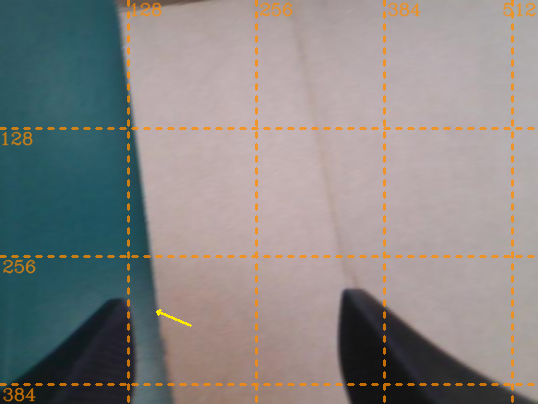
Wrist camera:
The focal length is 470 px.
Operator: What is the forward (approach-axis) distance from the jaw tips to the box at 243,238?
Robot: ~5.4 inches
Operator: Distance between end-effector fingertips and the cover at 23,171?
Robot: ~8.7 inches
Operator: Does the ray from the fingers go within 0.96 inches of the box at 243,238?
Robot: no
